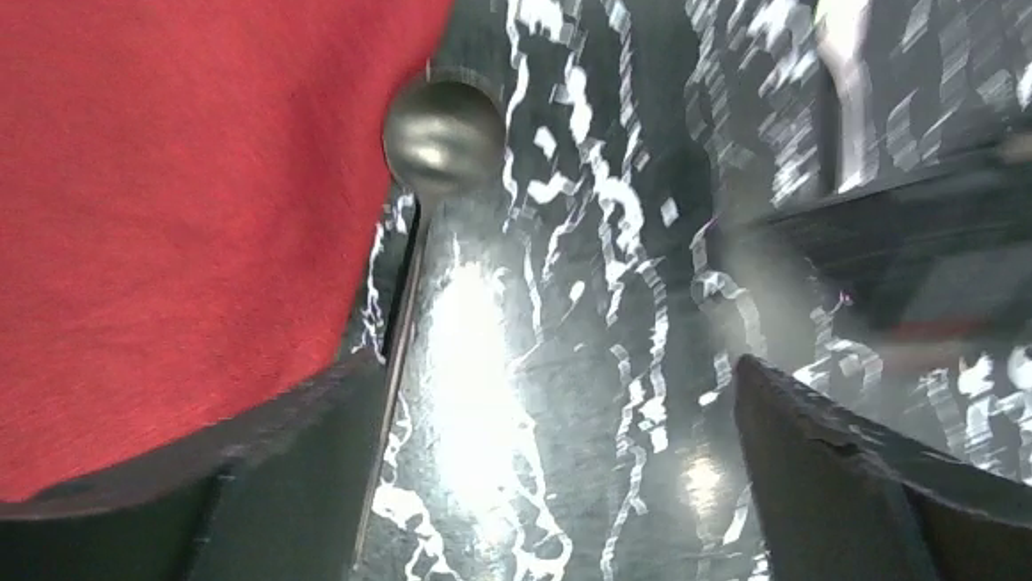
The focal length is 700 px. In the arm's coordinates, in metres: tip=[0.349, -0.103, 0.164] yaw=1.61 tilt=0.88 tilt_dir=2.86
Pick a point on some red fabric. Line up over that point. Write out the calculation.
Red fabric: at (219, 13)
Spot straight below the gripper: (433, 310)
Error right in the image ≈ -0.081 m
Error up in the image ≈ 0.112 m
Image right, in the arm's axes = (cos(yaw), sin(yaw)) = (cos(1.61), sin(1.61)) = (-0.039, 0.999)
Image up, in the arm's axes = (-sin(yaw), cos(yaw)) = (-0.999, -0.039)
Move = error right × image right + error up × image up = -0.081 × (-0.039, 0.999) + 0.112 × (-0.999, -0.039) = (-0.109, -0.085) m
Goal = tip + move = (0.349, -0.103) + (-0.109, -0.085) = (0.240, -0.188) m
Length of the move = √((-0.109)² + (-0.085)²) = 0.138 m
Lined up before moving (within 0.02 m)? 0.138 ≥ 0.02, so no
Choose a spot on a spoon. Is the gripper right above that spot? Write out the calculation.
Spoon: at (444, 128)
Spot straight below the gripper: (433, 310)
Error right in the image ≈ 0.002 m
Error up in the image ≈ 0.074 m
Image right, in the arm's axes = (cos(yaw), sin(yaw)) = (cos(1.61), sin(1.61)) = (-0.039, 0.999)
Image up, in the arm's axes = (-sin(yaw), cos(yaw)) = (-0.999, -0.039)
Move = error right × image right + error up × image up = 0.002 × (-0.039, 0.999) + 0.074 × (-0.999, -0.039) = (-0.074, -0.001) m
Goal = tip + move = (0.349, -0.103) + (-0.074, -0.001) = (0.275, -0.104) m
Length of the move = √((-0.074)² + (-0.001)²) = 0.074 m
Lined up (within 0.02 m)? 0.074 ≥ 0.02, so no
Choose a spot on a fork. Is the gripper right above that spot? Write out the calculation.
Fork: at (842, 9)
Spot straight below the gripper: (433, 310)
Error right in the image ≈ 0.209 m
Error up in the image ≈ 0.152 m
Image right, in the arm's axes = (cos(yaw), sin(yaw)) = (cos(1.61), sin(1.61)) = (-0.039, 0.999)
Image up, in the arm's axes = (-sin(yaw), cos(yaw)) = (-0.999, -0.039)
Move = error right × image right + error up × image up = 0.209 × (-0.039, 0.999) + 0.152 × (-0.999, -0.039) = (-0.160, 0.203) m
Goal = tip + move = (0.349, -0.103) + (-0.160, 0.203) = (0.189, 0.100) m
Length of the move = √((-0.160)² + 0.203²) = 0.258 m
Lined up (within 0.02 m)? 0.258 ≥ 0.02, so no
